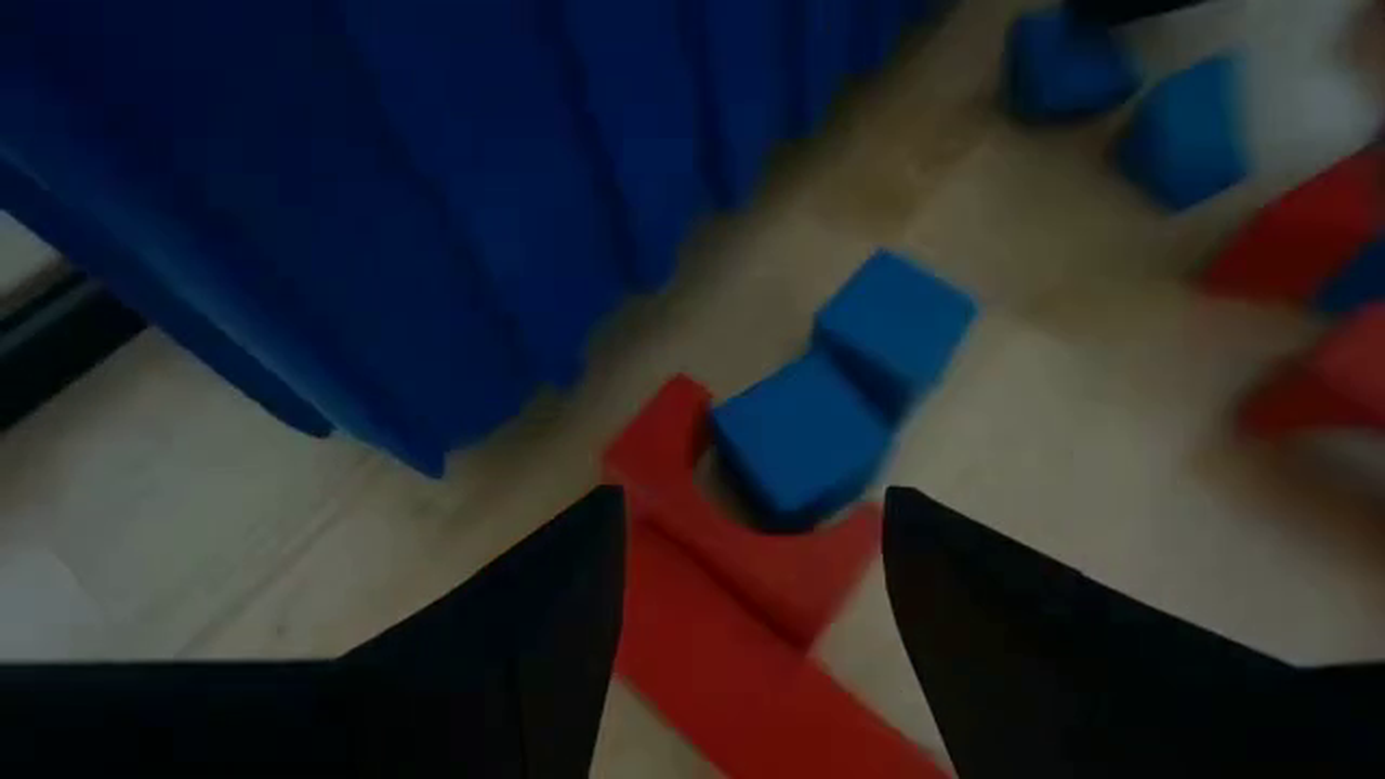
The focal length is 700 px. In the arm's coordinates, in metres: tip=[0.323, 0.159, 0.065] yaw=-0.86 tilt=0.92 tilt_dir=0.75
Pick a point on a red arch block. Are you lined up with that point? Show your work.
Red arch block: pixel (704, 552)
Going straight down, the gripper lands at: (758, 586)
Gap right in the image ≈ -0.011 m
Gap up in the image ≈ 0.008 m
Image right, in the arm's axes = (cos(yaw), sin(yaw)) = (cos(-0.86), sin(-0.86)) = (0.652, -0.758)
Image up, in the arm's axes = (-sin(yaw), cos(yaw)) = (0.758, 0.652)
Move = gap right · image right + gap up · image up = -0.011 · (0.652, -0.758) + 0.008 · (0.758, 0.652) = (-0.001, 0.014) m
New position = tip + move = (0.323, 0.159) + (-0.001, 0.014) = (0.322, 0.173) m
Length of the move = √((-0.001)² + 0.014²) = 0.014 m
Lined up (within 0.02 m)? 0.014 < 0.02, so yes
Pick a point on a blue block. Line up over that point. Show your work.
Blue block: pixel (801, 444)
Going straight down, the gripper lands at: (758, 586)
Gap right in the image ≈ 0.011 m
Gap up in the image ≈ 0.029 m
Image right, in the arm's axes = (cos(yaw), sin(yaw)) = (cos(-0.86), sin(-0.86)) = (0.652, -0.758)
Image up, in the arm's axes = (-sin(yaw), cos(yaw)) = (0.758, 0.652)
Move = gap right · image right + gap up · image up = 0.011 · (0.652, -0.758) + 0.029 · (0.758, 0.652) = (0.029, 0.011) m
New position = tip + move = (0.323, 0.159) + (0.029, 0.011) = (0.352, 0.170) m
Length of the move = √(0.029² + 0.011²) = 0.031 m
Lined up already (within 0.02 m)? 0.031 ≥ 0.02, so no
